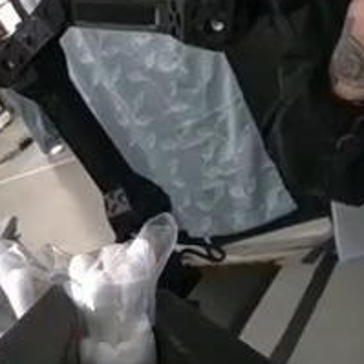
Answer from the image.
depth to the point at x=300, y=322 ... 211 centimetres
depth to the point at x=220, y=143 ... 259 centimetres
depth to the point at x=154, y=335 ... 9 centimetres
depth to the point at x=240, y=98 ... 247 centimetres
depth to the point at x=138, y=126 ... 267 centimetres
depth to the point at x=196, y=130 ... 259 centimetres
